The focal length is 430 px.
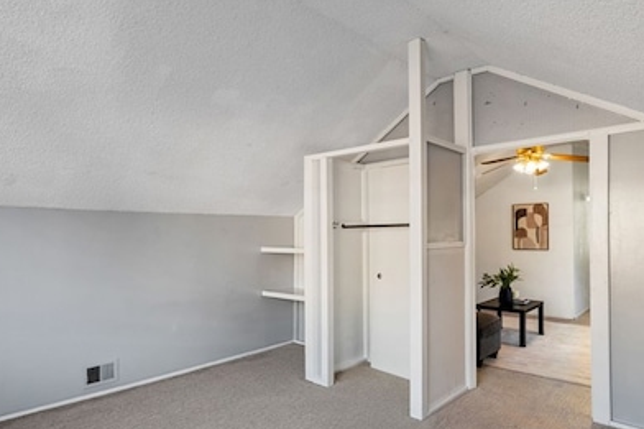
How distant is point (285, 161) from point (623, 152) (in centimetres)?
232

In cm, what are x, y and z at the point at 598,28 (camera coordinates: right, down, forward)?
(88, -60, 156)

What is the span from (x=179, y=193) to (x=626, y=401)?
3319mm

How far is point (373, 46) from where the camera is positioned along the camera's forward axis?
3.13 m

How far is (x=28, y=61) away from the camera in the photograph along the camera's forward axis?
189 cm

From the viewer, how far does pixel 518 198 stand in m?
6.92

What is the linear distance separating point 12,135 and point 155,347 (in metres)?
1.97

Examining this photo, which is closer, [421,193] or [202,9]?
[202,9]

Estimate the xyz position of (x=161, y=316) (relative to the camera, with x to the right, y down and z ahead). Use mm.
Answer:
(-1340, 846, 3432)

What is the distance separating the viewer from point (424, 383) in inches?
116

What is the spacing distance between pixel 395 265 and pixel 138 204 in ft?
7.30

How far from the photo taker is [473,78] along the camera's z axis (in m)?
3.62

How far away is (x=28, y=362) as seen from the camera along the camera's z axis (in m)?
2.66

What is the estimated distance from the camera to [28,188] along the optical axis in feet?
8.38

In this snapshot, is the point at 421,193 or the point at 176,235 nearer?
the point at 421,193

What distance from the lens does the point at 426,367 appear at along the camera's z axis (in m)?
2.98

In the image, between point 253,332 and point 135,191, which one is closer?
point 135,191

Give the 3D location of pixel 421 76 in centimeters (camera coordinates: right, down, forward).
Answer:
(63, -92, 304)

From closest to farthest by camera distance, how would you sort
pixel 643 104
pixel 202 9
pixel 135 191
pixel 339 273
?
pixel 202 9
pixel 643 104
pixel 135 191
pixel 339 273

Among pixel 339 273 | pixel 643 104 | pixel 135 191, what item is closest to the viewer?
pixel 643 104

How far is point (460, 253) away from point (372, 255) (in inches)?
32.7

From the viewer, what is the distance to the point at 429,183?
124 inches

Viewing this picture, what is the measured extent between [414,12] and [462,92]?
107 centimetres
